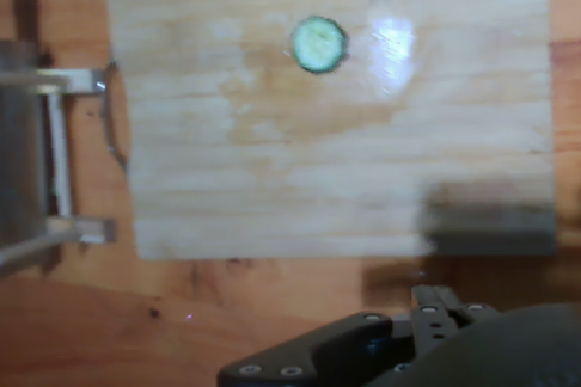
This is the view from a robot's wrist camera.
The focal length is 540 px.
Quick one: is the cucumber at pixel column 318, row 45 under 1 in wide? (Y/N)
N
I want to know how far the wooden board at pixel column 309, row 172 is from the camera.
Looks like 42.2 cm.
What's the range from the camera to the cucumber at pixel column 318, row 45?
I'd estimate 39.3 cm.
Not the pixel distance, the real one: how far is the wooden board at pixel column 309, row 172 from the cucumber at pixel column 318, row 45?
I'd say 9.7 cm.
